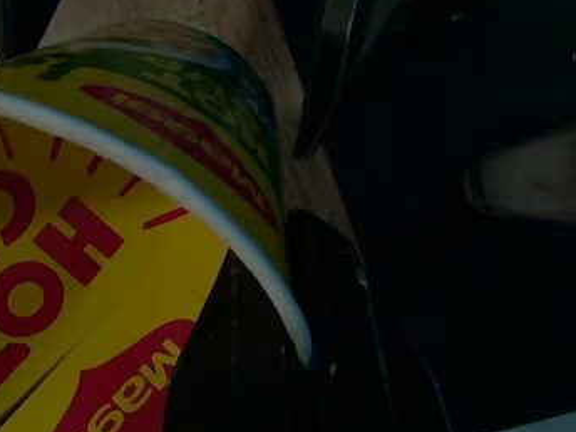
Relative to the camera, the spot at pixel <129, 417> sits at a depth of 4.3 inches.
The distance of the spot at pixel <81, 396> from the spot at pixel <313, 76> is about 3.0 inches.
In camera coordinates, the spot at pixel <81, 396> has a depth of 4.4 inches.
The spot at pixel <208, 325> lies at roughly 2.9 inches from the camera.
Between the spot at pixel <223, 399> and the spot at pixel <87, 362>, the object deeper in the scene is the spot at pixel <87, 362>.
